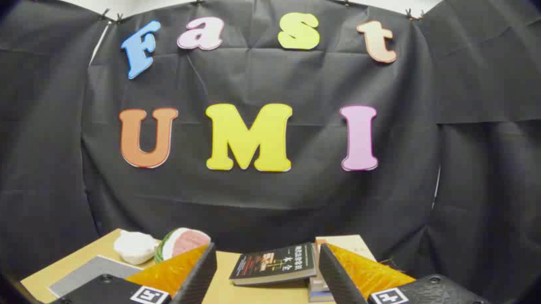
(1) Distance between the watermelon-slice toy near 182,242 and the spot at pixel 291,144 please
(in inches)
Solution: Around 23.1 inches.
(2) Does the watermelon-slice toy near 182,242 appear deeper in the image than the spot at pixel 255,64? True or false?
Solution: False.
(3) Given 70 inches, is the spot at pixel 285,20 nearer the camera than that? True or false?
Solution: True.
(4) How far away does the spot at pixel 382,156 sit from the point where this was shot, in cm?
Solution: Around 84.1 centimetres.
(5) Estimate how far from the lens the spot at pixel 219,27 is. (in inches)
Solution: Around 32.8 inches.
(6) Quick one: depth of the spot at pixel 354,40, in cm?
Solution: Around 83.3 centimetres.
